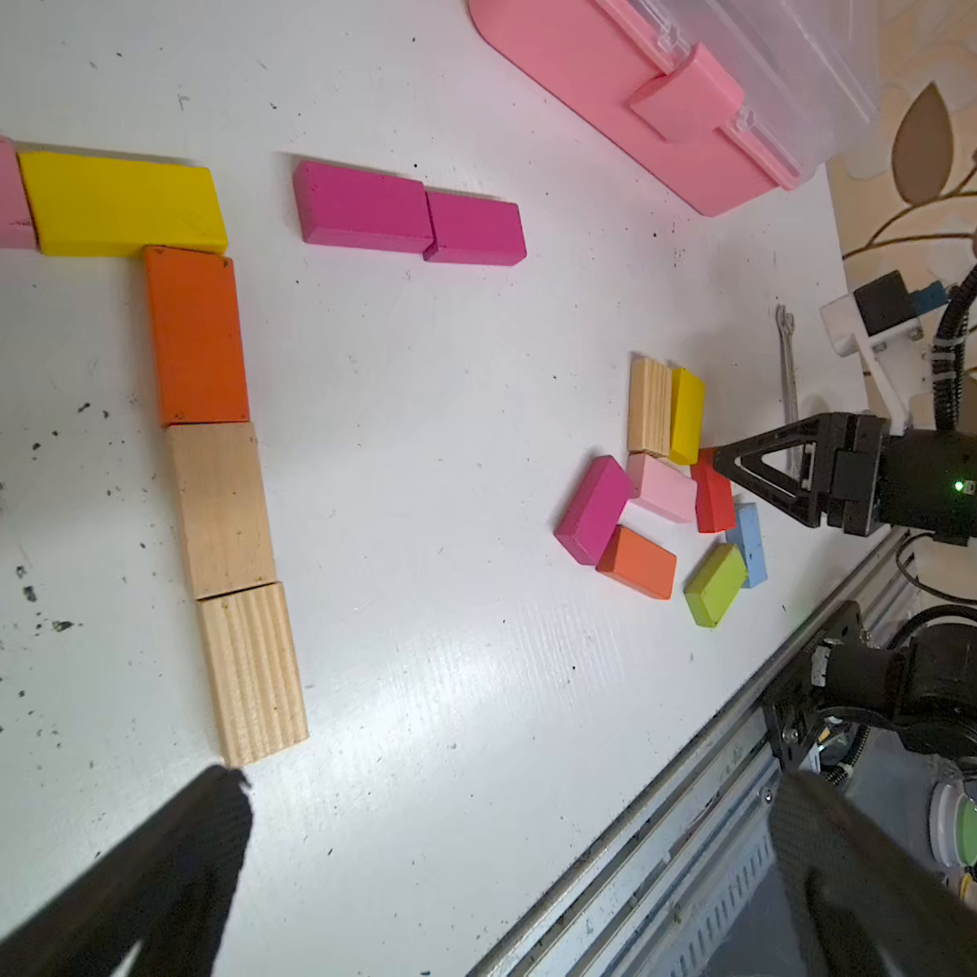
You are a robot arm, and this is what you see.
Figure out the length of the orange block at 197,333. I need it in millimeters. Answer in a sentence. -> The true length of the orange block at 197,333, not its pixel size, is 60 mm.
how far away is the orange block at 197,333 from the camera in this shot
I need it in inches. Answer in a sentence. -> From the lens, the orange block at 197,333 is about 8.0 in away.
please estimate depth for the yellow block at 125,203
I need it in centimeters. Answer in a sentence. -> In this image, the depth of the yellow block at 125,203 is roughly 19.1 cm.
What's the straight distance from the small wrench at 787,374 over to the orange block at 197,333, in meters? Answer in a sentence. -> The real-world distance between the small wrench at 787,374 and the orange block at 197,333 is approximately 0.486 m.
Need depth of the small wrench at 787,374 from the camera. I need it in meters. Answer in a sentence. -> The camera is separated from the small wrench at 787,374 by 0.509 m.
